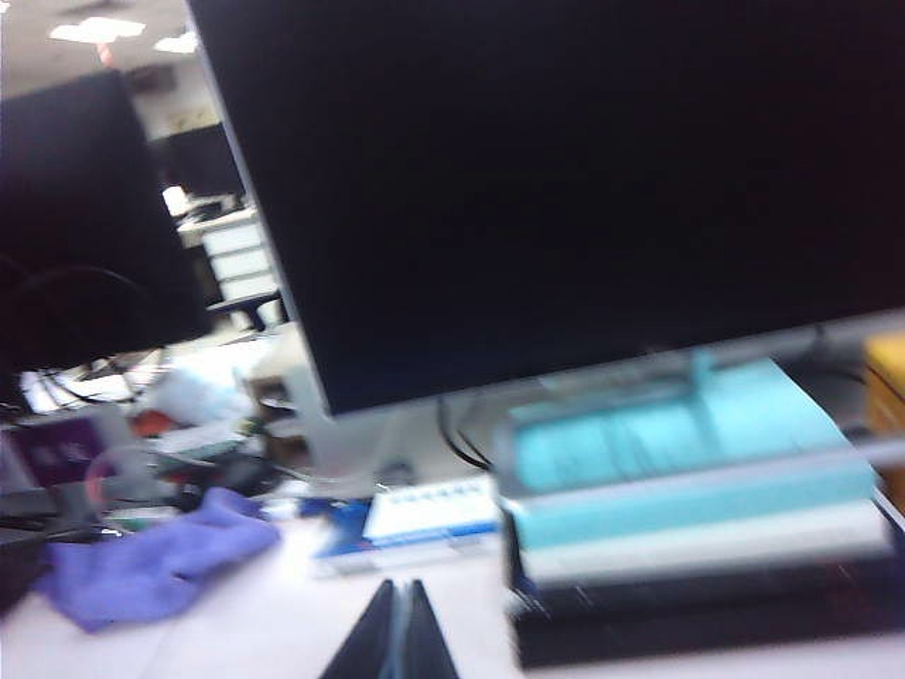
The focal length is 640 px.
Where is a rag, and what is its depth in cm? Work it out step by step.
Pixel: (150, 563)
Opposite edges: (50, 602), (271, 524)
Apparent size = √((271 − 50)² + (602 − 524)²) = 234 px
True size ≈ 23.2 cm
Distance from the camera = focal length × true size ÷ apparent size = 640 × 23.2 ÷ 234 = 63.5 cm
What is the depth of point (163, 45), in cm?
444.9
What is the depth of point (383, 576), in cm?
59.9
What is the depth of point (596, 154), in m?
0.44
